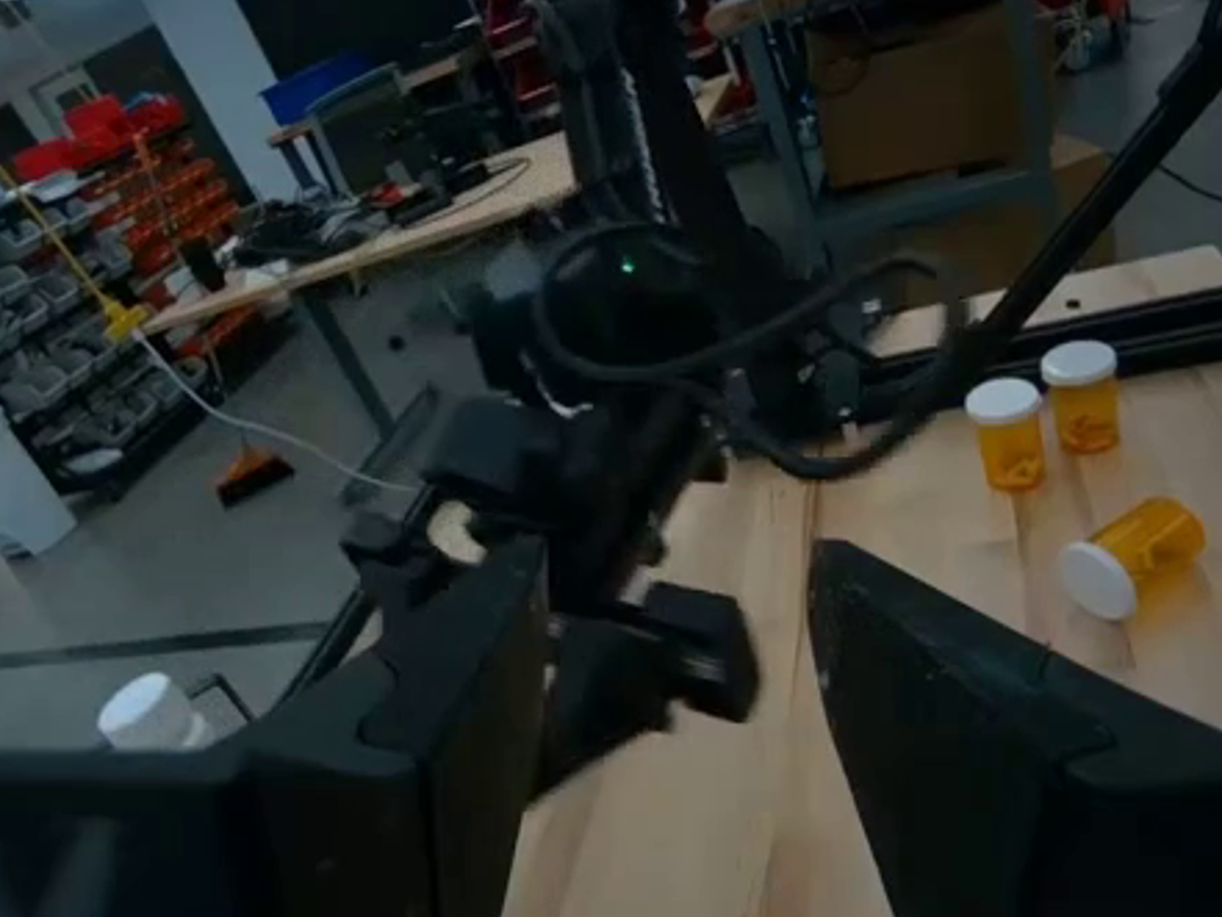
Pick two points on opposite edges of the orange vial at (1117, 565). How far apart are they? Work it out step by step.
True size ≈ 8.4 cm
Edge pixels: (1076, 601), (1185, 507)
Size in the image = sqrt((1185 - 1076)^2 + (601 - 507)^2) = 144 px
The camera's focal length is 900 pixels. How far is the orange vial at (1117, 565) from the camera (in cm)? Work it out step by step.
Depth = focal length * true size / size in the image = 900 * 8.4 / 144 = 52.5 cm
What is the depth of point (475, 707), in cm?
6.8
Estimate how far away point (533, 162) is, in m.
2.58
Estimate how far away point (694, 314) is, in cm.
38.7
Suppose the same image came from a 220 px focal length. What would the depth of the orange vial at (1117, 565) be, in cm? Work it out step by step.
Depth = focal length * true size / size in the image = 220 * 8.4 / 144 = 12.8 cm
